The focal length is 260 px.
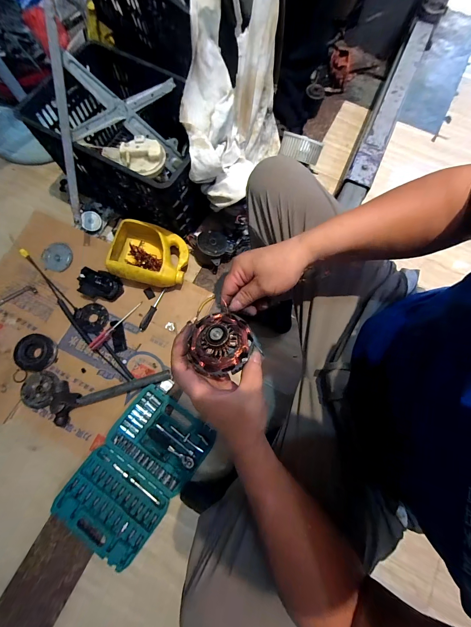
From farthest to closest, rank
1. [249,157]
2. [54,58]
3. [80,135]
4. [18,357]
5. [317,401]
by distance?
[249,157] > [18,357] > [80,135] > [54,58] > [317,401]

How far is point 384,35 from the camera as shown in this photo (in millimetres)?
1122

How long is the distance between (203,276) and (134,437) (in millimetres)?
526

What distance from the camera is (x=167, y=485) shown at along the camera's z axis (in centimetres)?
71.0

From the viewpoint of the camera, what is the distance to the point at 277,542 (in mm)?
297

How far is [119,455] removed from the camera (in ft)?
2.36

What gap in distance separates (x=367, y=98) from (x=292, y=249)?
1.33m

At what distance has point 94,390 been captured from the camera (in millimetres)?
785

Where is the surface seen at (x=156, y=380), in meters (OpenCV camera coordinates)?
(-0.231, 0.194, 0.763)

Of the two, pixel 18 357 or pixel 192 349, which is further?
pixel 18 357

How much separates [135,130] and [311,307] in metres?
0.71

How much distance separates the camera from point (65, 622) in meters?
0.67

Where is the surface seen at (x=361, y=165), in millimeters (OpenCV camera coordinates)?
(427, -503, 891)

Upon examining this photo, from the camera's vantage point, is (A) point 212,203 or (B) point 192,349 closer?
(B) point 192,349

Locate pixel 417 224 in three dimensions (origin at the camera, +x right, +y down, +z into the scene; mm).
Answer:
(213, -104, 308)

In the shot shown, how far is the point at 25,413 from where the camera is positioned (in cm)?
78.4

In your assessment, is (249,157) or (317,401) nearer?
(317,401)

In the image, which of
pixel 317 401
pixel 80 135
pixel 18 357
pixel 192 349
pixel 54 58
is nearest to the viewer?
pixel 192 349

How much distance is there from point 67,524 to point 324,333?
84.3cm

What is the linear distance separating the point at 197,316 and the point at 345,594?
0.68m

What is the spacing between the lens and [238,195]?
2.401ft

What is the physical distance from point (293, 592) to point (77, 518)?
697 millimetres

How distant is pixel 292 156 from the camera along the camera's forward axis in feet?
3.00
